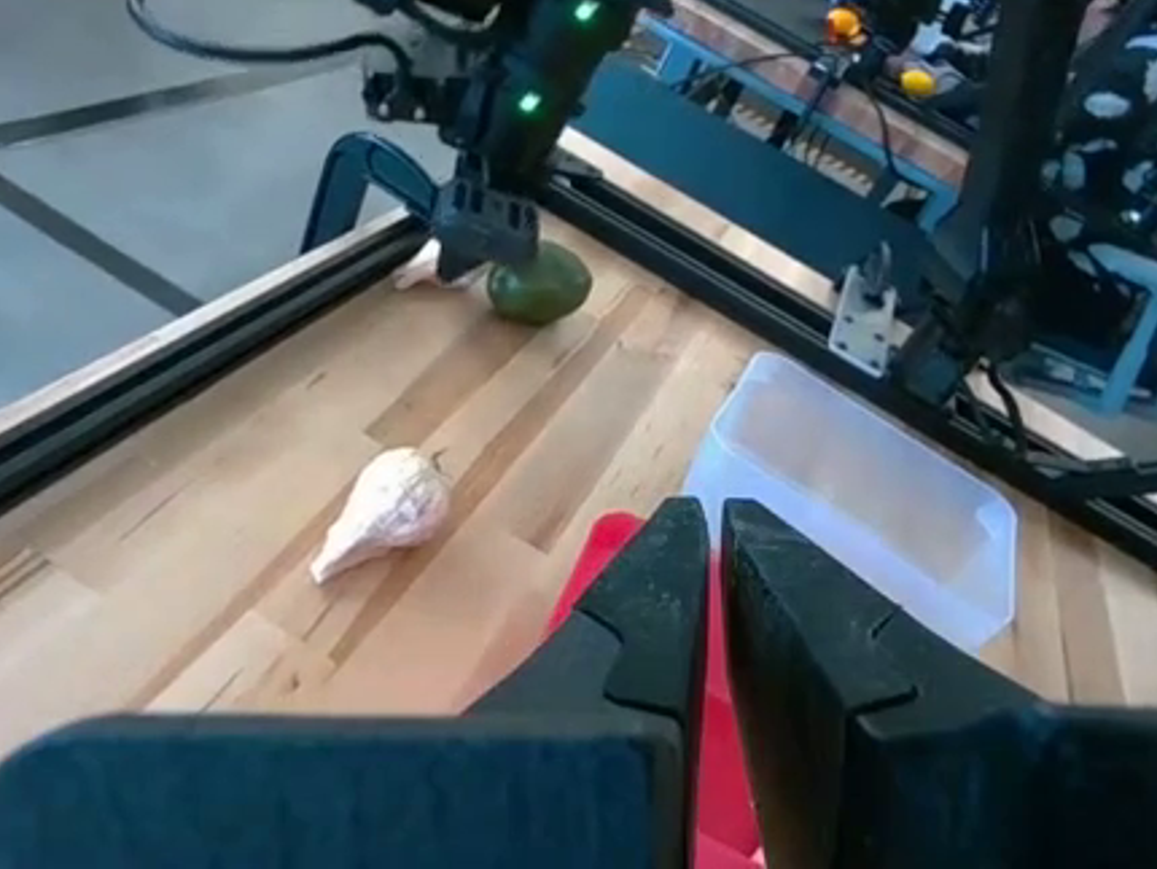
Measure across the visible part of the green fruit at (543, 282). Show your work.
Real size ≈ 6.5 cm
Edge pixels: (496, 308), (582, 262)
Size in the image = sqrt((582 - 496)^2 + (308 - 262)^2) = 98 px
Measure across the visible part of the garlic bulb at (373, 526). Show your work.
Real size ≈ 6.9 cm
Edge pixels: (318, 582), (434, 466)
Size in the image = sqrt((434 - 318)^2 + (582 - 466)^2) = 164 px
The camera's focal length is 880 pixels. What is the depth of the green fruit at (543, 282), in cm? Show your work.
Distance = focal length * real size / size in the image = 880 * 6.5 / 98 = 58.4 cm
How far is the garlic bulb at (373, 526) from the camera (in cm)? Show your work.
Distance = focal length * real size / size in the image = 880 * 6.9 / 164 = 37.0 cm
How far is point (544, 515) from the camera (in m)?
0.457
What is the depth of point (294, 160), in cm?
231.5
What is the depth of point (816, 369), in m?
0.706
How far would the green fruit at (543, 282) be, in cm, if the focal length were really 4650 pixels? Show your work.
Distance = focal length * real size / size in the image = 4650 * 6.5 / 98 = 308.4 cm
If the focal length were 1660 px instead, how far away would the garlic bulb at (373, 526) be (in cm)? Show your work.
Distance = focal length * real size / size in the image = 1660 * 6.9 / 164 = 69.8 cm
